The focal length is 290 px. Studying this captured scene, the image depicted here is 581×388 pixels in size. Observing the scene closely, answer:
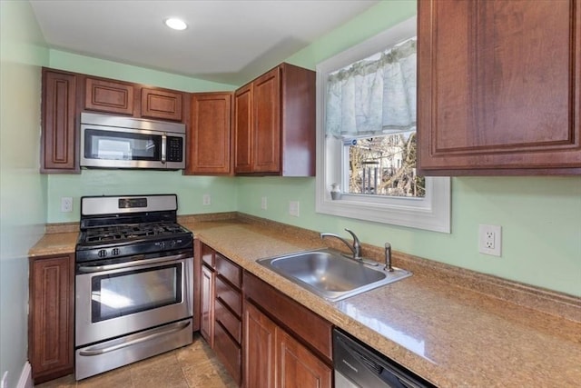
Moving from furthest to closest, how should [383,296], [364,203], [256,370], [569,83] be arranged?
[364,203], [256,370], [383,296], [569,83]

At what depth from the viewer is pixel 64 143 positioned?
7.02 ft

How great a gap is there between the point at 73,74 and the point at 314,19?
1803 mm

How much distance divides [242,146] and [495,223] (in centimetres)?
181

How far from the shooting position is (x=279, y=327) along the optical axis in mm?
1351

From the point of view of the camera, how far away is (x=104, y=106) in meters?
2.28

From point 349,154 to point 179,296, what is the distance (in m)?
1.72

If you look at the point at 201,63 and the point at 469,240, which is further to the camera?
the point at 201,63

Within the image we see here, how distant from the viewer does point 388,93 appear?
1588 mm

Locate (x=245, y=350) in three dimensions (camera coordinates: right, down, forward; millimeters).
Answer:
(-259, 901, 1668)

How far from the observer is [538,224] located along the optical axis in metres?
1.05

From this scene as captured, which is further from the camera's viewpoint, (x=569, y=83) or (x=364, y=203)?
(x=364, y=203)

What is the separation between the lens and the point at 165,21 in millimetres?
1891

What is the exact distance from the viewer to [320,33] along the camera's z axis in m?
2.01

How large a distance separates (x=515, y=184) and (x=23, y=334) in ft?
8.64

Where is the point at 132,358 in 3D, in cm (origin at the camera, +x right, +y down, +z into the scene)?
(-114, 119, 210)

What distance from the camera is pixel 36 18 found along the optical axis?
1.86 metres

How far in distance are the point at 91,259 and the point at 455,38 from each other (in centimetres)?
232

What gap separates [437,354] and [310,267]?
1039 mm

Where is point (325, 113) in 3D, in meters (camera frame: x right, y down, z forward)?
(0.24, -0.56, 2.01)

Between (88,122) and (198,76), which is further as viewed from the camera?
(198,76)

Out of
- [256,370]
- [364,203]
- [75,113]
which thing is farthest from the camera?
[75,113]

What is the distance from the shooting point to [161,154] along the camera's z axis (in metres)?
2.50
